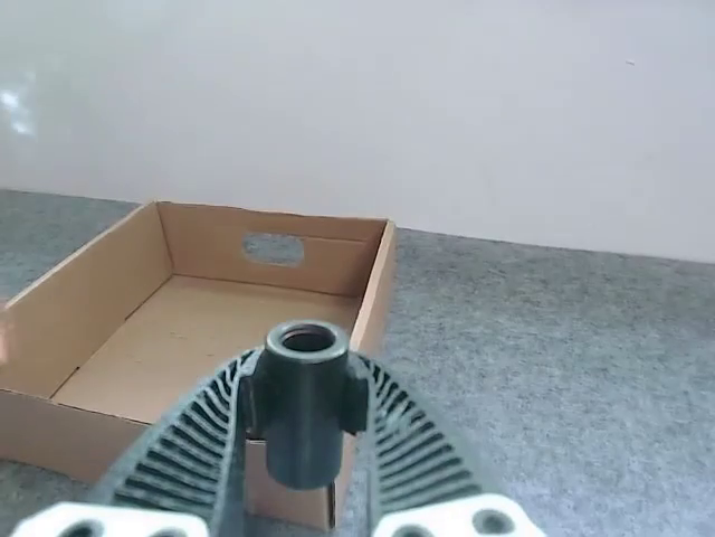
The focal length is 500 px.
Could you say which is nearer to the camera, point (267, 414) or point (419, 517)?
point (419, 517)

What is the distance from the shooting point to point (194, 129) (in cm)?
46.9

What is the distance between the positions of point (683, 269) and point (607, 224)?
65 mm

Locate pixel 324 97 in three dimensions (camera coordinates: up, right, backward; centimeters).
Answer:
(14.2, -3.5, -42.0)

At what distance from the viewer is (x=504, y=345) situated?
32.1 cm

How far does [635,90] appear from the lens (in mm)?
361

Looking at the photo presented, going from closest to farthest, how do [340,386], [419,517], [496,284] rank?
1. [419,517]
2. [340,386]
3. [496,284]

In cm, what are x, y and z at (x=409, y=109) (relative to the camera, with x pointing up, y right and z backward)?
(12.9, 3.5, -40.7)

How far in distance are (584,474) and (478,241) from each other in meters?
0.226

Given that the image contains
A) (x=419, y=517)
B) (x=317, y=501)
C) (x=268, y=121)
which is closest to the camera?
(x=419, y=517)

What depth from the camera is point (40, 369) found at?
27.8cm

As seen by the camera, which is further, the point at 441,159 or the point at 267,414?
the point at 441,159

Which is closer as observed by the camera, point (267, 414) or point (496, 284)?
point (267, 414)

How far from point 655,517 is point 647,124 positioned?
10.61 inches

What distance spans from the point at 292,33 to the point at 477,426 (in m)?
0.323

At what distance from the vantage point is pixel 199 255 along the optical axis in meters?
0.398

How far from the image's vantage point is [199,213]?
1.247 feet

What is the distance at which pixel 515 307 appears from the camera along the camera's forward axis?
353 millimetres

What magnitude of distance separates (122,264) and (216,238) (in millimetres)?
70

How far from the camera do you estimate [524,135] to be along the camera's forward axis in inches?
15.56

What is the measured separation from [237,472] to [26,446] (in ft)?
0.709

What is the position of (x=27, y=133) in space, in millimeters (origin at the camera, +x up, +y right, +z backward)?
(140, -350, -521)

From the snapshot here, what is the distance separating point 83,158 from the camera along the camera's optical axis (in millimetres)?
521
